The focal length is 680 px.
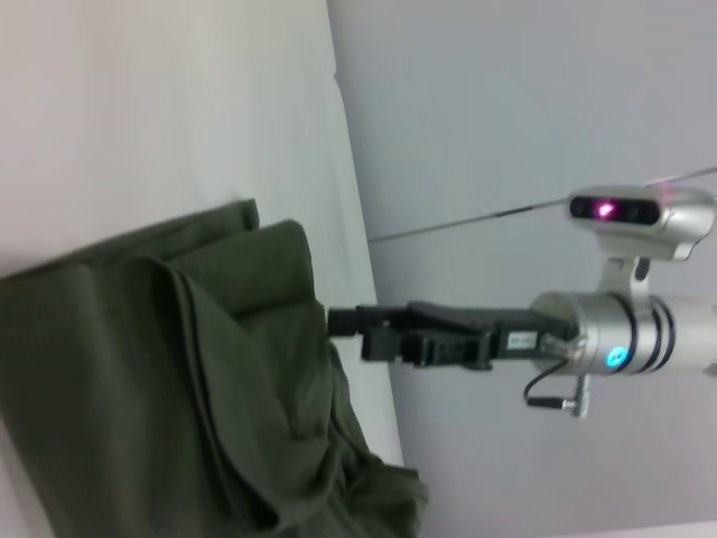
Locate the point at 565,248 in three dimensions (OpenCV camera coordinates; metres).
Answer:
(0.248, -0.029, 0.795)

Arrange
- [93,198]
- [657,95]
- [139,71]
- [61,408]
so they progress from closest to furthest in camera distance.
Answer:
[61,408] → [93,198] → [139,71] → [657,95]

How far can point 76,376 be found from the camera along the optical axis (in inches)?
9.81

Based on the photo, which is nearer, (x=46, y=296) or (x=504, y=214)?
(x=46, y=296)

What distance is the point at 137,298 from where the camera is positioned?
30.4cm

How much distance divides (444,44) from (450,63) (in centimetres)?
2.5

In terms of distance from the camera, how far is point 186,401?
0.29 metres

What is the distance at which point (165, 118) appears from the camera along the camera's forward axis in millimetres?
391

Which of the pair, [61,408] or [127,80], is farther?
[127,80]

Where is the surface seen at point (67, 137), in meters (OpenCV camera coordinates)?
(-0.124, -0.060, 0.301)

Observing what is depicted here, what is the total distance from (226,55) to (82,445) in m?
0.34

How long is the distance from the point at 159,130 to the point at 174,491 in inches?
8.03

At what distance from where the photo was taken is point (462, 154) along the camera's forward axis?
0.82 m

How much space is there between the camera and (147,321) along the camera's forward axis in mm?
302

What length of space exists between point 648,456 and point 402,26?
22.73 inches

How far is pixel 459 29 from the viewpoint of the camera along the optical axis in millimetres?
822

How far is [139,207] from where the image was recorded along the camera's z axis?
347 millimetres
